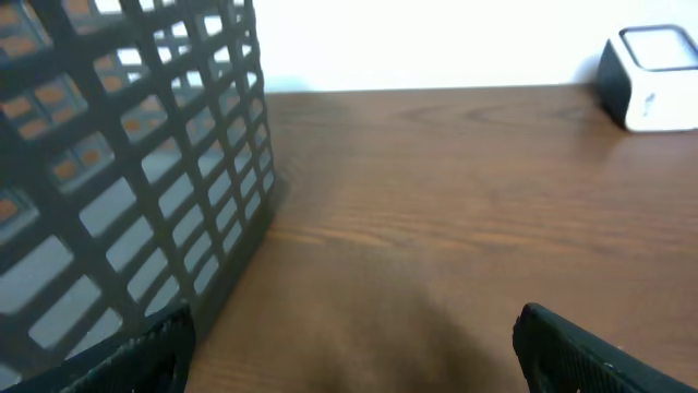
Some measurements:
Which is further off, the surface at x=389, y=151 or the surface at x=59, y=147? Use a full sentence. Between the surface at x=389, y=151 and the surface at x=59, y=147, the object deeper in the scene is the surface at x=389, y=151.
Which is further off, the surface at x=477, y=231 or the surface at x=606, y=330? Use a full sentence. Between the surface at x=477, y=231 and the surface at x=606, y=330, the object deeper in the scene is the surface at x=477, y=231.
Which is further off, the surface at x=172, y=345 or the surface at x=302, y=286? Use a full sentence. Between the surface at x=172, y=345 and the surface at x=302, y=286, the object deeper in the scene is the surface at x=302, y=286.
